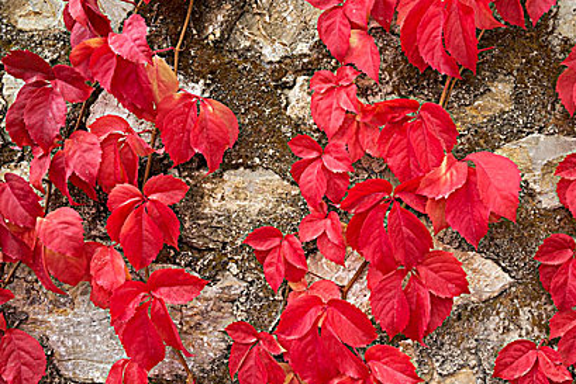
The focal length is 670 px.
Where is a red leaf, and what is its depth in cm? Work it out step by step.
Location: (468, 210)
Endpoints: (468, 169), (471, 244)
Apparent size = sqrt((471 - 468)**2 + (244 - 169)**2) = 75 px
Actual size ~ 9.4 cm
Distance from the camera = focal length * actual size / apparent size = 670 * 9.4 / 75 = 84.0 cm
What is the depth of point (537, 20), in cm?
91.1
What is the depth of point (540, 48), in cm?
93.6
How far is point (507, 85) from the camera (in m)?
0.94
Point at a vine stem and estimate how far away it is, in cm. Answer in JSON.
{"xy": [182, 31], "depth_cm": 92.0}
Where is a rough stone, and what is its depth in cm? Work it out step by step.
Location: (235, 206)
Endpoints: (183, 222), (296, 187)
Apparent size = sqrt((296 - 183)**2 + (222 - 187)**2) = 118 px
Actual size ~ 16.4 cm
Distance from the camera = focal length * actual size / apparent size = 670 * 16.4 / 118 = 93.1 cm
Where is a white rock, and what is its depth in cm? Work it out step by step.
Location: (72, 332)
Endpoints: (16, 286), (109, 367)
Apparent size = sqrt((109 - 16)**2 + (367 - 286)**2) = 123 px
Actual size ~ 17.2 cm
Distance from the camera = focal length * actual size / apparent size = 670 * 17.2 / 123 = 93.7 cm
